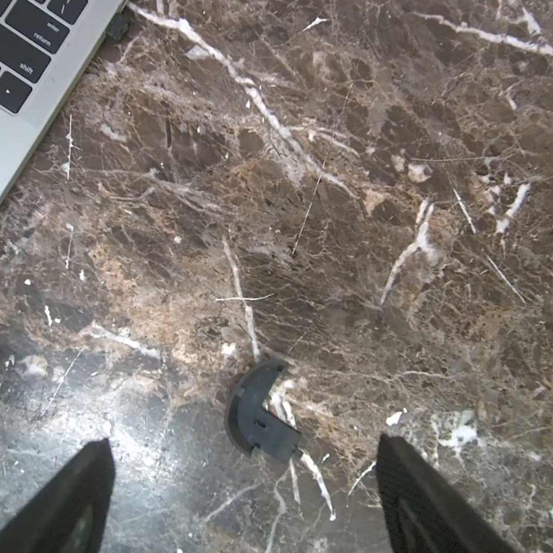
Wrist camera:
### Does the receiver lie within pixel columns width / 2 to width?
No

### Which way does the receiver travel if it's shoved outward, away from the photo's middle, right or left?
Left

